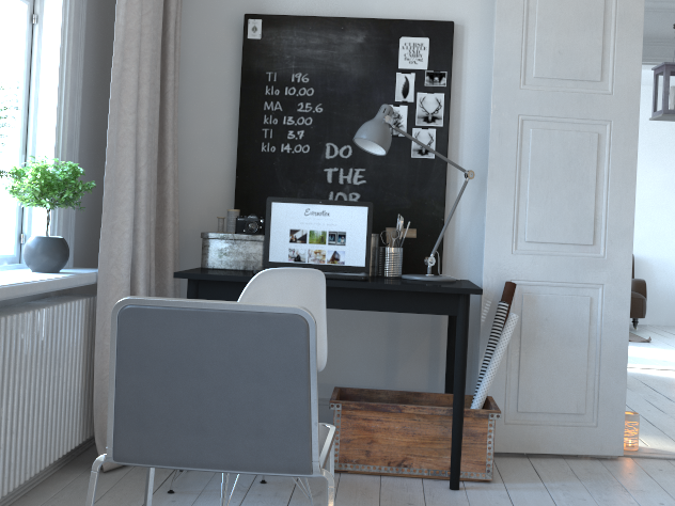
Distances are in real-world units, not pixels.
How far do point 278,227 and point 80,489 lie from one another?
1288 millimetres

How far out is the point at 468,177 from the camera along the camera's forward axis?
4.09 meters

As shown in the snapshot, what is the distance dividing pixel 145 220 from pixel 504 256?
60.7 inches

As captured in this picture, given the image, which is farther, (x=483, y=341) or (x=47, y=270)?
(x=483, y=341)

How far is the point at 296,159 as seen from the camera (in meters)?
4.26

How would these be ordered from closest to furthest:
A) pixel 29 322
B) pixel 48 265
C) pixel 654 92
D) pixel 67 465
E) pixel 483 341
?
pixel 29 322 < pixel 48 265 < pixel 67 465 < pixel 483 341 < pixel 654 92

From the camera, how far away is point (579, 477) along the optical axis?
3863mm

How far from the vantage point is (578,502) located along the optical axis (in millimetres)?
3498

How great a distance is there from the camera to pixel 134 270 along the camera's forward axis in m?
3.65

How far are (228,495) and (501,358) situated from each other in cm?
125

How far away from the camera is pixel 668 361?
7817mm

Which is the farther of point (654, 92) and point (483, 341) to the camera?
point (654, 92)

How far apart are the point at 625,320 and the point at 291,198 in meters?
1.57

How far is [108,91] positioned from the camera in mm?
4072

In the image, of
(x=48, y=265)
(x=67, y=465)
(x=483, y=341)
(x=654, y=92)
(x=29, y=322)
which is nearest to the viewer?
(x=29, y=322)

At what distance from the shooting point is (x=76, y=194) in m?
3.31

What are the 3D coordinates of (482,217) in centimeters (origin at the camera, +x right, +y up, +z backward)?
(65, 16, -428)

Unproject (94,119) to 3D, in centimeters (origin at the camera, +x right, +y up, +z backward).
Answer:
(-101, 56, -391)

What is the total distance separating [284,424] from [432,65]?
8.50ft

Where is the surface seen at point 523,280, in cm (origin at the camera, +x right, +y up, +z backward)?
(81, -12, -412)

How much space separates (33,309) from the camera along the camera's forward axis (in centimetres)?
301

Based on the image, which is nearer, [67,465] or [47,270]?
[47,270]

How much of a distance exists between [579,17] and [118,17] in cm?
199
